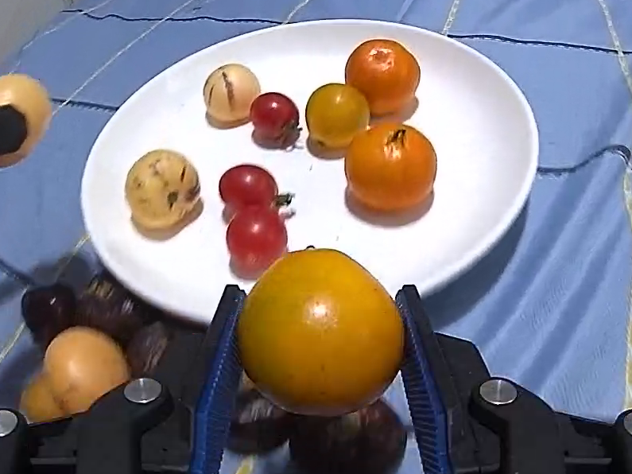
Query: To pass between the tomato near (319, 332) and the dark fruits without going around either, which side of the dark fruits should the fingers skim past, right or left?
Result: Right.
Query: Tapping the tomato near (319, 332) on its left side as the camera sees it: will that move the tomato near (319, 332) away from the dark fruits?
Result: Yes.
Query: If the camera's near clipping plane were pushed steadily outward, which of the dark fruits or the tomato near (319, 332) would get clipped first?
Result: The tomato.
Query: Would it be incorrect to say the dark fruits sits farther from the lens than the tomato near (319, 332)?
Result: No.
